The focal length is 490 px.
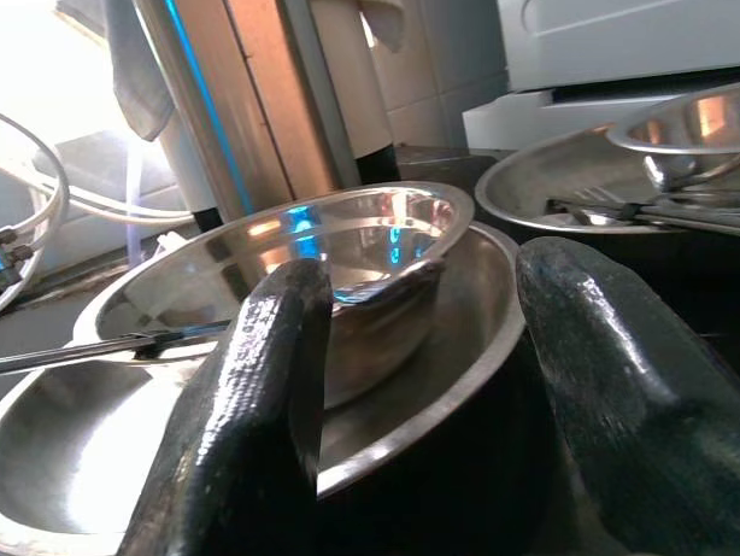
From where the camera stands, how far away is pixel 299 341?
70 mm

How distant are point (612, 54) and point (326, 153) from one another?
0.25m

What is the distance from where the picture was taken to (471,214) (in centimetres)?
16.3

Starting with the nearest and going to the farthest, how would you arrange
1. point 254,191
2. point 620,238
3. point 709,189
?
1. point 620,238
2. point 709,189
3. point 254,191

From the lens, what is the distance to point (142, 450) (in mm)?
158

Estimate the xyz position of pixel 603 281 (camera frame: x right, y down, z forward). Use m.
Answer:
(0.035, 0.001, 0.071)

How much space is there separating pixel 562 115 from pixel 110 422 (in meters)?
0.42

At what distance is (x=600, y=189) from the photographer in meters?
0.26

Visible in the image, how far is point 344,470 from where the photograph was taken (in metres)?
0.09

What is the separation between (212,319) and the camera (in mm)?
195

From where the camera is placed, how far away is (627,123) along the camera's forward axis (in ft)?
0.75

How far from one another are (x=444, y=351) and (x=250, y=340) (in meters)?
0.10

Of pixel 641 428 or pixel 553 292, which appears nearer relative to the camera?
pixel 641 428

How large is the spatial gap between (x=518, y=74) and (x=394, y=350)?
405 millimetres

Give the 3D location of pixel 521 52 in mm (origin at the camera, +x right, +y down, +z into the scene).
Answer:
(144, -215, 448)

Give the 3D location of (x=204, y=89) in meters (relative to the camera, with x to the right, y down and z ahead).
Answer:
(-0.104, -0.118, 0.295)

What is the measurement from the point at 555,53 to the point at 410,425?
425 mm

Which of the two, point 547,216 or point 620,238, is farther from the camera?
point 547,216

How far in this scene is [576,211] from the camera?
0.22m

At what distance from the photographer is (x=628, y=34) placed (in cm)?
35.6

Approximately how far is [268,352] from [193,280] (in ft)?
0.49

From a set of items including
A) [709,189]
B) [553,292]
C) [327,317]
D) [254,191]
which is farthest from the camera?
[254,191]

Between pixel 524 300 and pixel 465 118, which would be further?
pixel 465 118
